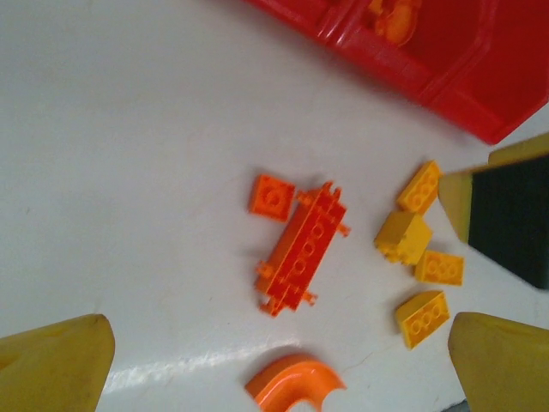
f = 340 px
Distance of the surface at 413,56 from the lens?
I'd estimate 34.0 cm.
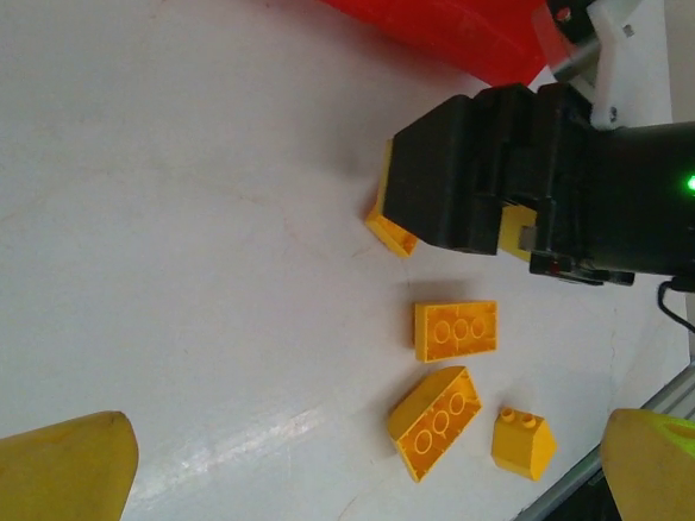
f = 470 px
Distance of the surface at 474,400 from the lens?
I'd estimate 28.1 cm.
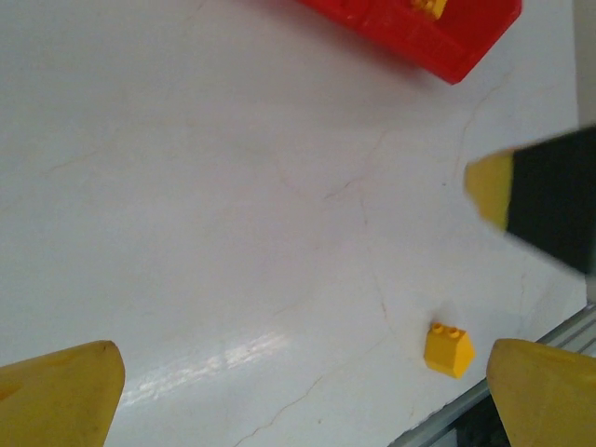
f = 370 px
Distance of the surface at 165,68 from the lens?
I'd estimate 20.5 cm.
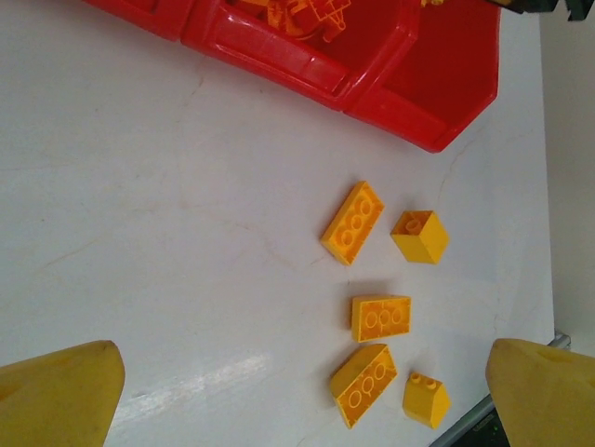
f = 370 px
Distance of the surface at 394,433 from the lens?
I'd estimate 34.2 cm.
